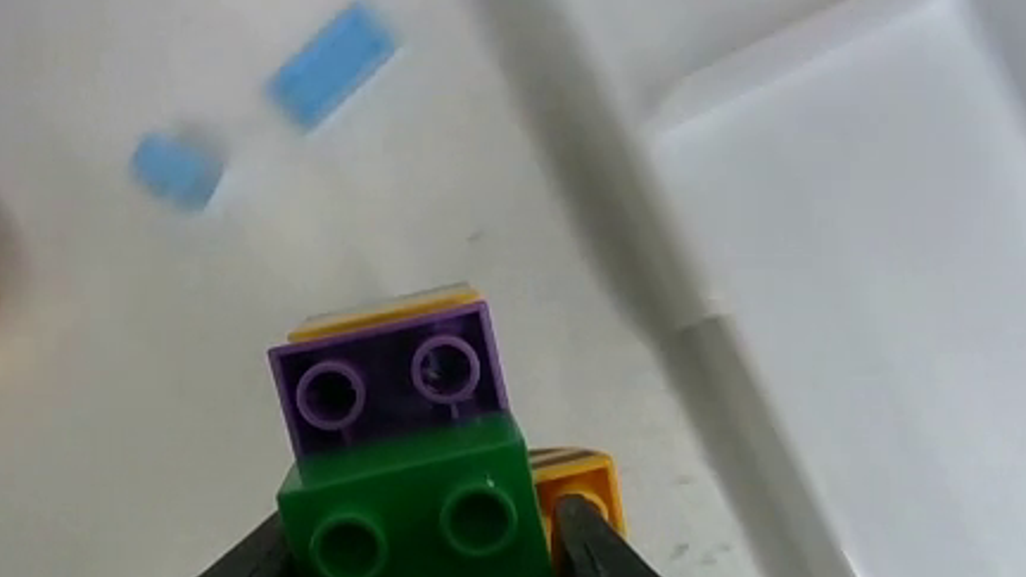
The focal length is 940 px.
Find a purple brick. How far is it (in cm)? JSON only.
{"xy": [409, 376], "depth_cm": 13.6}
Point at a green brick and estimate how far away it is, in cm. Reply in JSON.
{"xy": [414, 533], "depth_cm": 12.0}
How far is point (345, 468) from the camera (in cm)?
12.3
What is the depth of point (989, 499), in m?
0.23
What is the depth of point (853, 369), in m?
0.23
